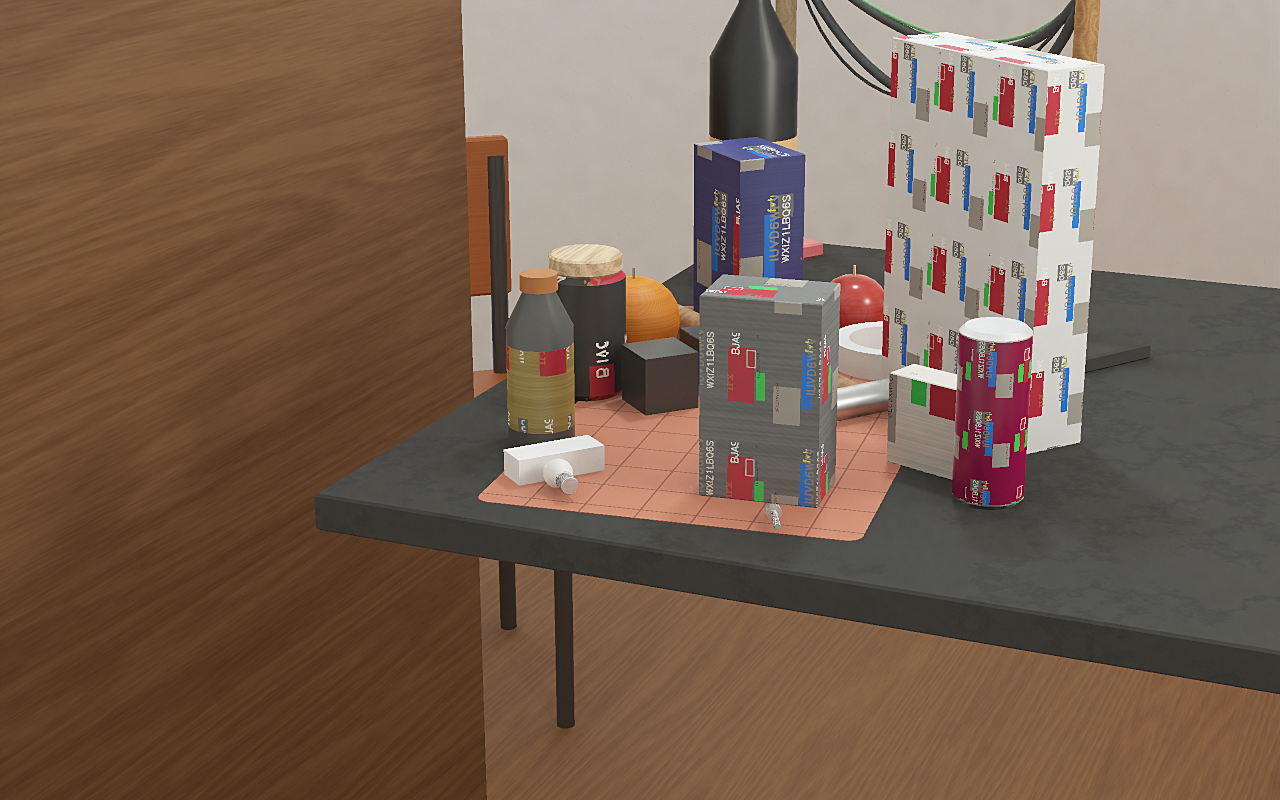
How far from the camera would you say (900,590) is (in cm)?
138.5

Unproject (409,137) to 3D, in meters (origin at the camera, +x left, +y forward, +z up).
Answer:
(0.258, 2.322, 0.294)

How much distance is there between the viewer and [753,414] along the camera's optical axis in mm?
1517

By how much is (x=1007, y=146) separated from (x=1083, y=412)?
0.863ft

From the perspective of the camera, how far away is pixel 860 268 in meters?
2.182

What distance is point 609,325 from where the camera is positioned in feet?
5.723

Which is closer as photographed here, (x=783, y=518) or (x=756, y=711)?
(x=783, y=518)

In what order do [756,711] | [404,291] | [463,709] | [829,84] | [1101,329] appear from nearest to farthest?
[1101,329] < [404,291] < [463,709] < [756,711] < [829,84]

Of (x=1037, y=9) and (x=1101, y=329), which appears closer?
(x=1101, y=329)

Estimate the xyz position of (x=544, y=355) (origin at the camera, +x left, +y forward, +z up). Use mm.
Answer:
(75, 1620, 35)

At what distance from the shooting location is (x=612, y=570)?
1472mm

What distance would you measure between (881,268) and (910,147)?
1.599 feet

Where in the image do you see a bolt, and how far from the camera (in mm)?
(774,514), 1491 mm

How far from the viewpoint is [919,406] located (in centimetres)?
158.3

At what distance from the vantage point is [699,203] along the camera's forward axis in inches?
77.83

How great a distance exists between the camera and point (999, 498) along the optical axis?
1.515 metres

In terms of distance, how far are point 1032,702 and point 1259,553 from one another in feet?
6.194

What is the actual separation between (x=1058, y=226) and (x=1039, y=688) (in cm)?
187.1

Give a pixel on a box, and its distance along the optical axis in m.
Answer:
[993,210], 1.619 m
